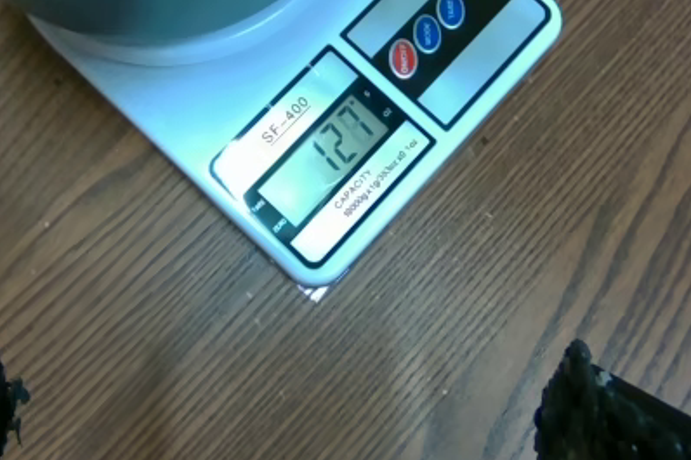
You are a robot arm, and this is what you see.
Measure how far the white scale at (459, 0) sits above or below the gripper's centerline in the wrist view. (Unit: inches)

up: 1.6

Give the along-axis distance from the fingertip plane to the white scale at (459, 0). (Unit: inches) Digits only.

6.4

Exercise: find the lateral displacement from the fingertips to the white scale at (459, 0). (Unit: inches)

right: 2.7

